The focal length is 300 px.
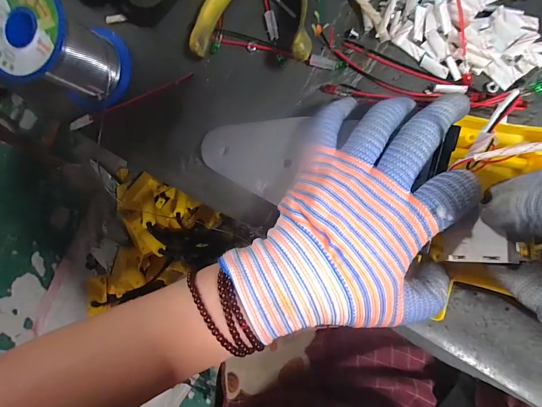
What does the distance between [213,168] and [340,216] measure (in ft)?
0.375

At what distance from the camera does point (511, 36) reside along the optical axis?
190mm

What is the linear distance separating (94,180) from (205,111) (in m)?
1.055

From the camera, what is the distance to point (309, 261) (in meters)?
0.163

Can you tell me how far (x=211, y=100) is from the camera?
24.5cm

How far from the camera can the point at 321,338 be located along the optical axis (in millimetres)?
301

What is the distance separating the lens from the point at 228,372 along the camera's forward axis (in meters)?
0.325

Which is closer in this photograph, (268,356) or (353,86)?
(353,86)

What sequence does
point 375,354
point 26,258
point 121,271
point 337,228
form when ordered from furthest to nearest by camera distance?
point 26,258, point 121,271, point 375,354, point 337,228

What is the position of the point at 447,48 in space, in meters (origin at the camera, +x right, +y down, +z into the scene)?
(0.117, -0.102, 0.198)

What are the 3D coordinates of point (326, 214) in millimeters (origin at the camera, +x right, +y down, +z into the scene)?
(30, 6, 160)

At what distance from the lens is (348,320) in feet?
0.541

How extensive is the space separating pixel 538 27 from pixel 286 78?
165mm

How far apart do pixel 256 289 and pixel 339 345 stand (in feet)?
0.560

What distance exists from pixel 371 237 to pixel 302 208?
0.040 m

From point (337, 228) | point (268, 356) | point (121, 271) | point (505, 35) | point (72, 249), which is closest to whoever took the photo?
point (337, 228)

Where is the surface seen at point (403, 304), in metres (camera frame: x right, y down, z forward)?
(0.075, 0.057, 0.166)

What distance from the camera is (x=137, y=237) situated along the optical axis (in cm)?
76.1

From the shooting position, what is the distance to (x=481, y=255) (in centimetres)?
14.9

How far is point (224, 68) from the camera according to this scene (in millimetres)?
241

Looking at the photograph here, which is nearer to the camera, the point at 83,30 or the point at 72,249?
the point at 83,30

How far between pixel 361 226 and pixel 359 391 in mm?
166

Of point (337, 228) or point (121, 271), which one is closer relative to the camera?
point (337, 228)
